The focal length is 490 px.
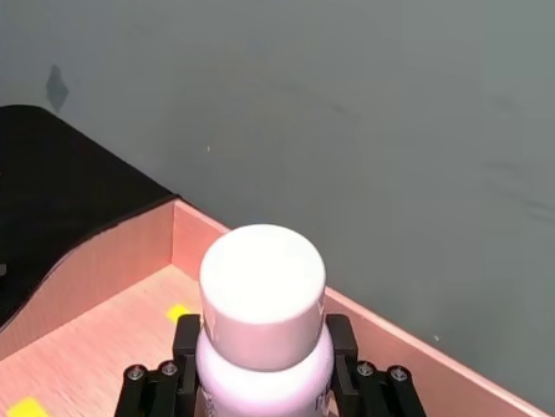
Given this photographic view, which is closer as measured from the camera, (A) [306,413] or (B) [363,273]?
(A) [306,413]

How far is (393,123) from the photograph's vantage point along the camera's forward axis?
0.390m

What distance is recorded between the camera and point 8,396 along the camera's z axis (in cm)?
24.9

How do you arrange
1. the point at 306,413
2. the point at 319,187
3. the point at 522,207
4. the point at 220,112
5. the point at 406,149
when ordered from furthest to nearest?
the point at 220,112 → the point at 319,187 → the point at 406,149 → the point at 522,207 → the point at 306,413

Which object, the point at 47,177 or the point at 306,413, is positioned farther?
the point at 47,177

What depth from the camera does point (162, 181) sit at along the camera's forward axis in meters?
0.625

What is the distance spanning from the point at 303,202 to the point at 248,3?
194 mm

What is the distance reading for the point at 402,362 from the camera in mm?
260

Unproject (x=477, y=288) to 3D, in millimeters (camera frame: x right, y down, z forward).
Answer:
(153, 61, 394)

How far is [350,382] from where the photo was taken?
144mm

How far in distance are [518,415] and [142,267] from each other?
22.9cm

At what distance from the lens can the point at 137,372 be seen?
13.8 centimetres

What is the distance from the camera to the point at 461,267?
0.397 metres

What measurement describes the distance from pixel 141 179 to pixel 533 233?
448 mm

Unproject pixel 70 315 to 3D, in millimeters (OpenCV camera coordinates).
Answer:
(-127, 66, 295)

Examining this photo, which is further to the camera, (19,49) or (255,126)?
(19,49)

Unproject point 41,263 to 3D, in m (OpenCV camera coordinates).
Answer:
(-0.228, 0.053, 0.461)

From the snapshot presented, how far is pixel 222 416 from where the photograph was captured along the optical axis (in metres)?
0.141

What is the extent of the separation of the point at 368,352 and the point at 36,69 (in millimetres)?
718

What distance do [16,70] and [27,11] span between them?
5.09 inches

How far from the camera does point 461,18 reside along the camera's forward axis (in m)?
0.331

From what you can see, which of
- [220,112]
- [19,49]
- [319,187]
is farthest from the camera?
[19,49]

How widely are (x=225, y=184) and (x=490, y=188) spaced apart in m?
0.282
